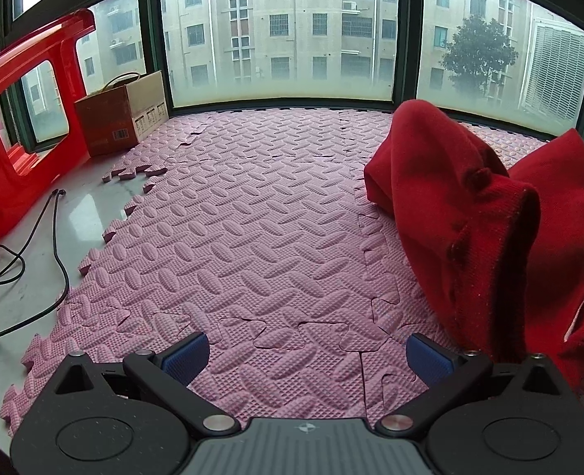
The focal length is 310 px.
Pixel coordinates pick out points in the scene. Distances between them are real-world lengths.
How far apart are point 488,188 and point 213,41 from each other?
2.373 ft

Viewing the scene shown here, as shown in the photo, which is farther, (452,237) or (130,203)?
(130,203)

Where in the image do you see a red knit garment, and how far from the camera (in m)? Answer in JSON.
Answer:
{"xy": [483, 227], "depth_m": 0.130}

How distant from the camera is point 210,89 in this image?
27.23 inches

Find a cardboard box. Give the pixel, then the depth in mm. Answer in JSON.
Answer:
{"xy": [122, 114], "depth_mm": 516}

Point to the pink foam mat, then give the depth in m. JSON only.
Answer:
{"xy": [266, 239], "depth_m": 0.278}

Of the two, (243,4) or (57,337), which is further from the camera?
(243,4)

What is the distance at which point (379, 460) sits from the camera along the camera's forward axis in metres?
0.044

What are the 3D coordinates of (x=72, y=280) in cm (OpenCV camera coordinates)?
(-22.6, 3.9, 25.3)

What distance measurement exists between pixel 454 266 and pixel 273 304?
0.412 ft

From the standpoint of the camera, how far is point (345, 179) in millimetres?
366

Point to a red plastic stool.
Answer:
[23, 136]

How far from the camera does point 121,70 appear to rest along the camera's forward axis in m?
0.627

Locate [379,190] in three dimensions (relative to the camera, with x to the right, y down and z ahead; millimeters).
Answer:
(87, -48, 295)

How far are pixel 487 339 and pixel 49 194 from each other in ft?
2.168

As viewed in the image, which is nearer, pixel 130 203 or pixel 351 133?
pixel 130 203

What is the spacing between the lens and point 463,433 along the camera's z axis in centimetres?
4.6

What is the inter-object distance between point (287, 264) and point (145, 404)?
193 millimetres

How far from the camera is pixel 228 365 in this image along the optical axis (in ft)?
0.574

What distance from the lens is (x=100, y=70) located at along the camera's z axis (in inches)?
24.41

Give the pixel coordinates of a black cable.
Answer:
(54, 244)

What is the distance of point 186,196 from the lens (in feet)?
1.165
